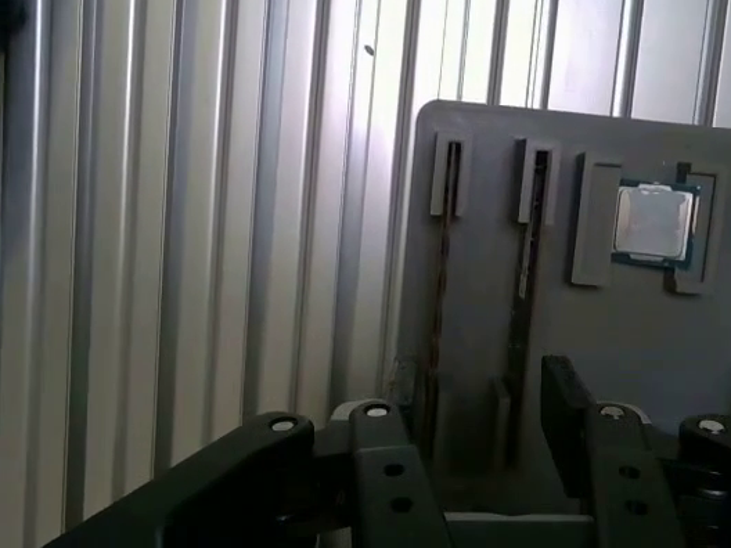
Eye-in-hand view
Prompt: Depth to the square silver processor chip, please. Measure in centimetres. Answer in a sentence.
Response: The square silver processor chip lies at roughly 23.9 cm from the camera.

Prompt: Estimate the square silver processor chip's real width, not how big it looks in the image. Measure in centimetres. Answer in a sentence.
Response: To grasp the square silver processor chip, the gripper must open about 3.3 cm.

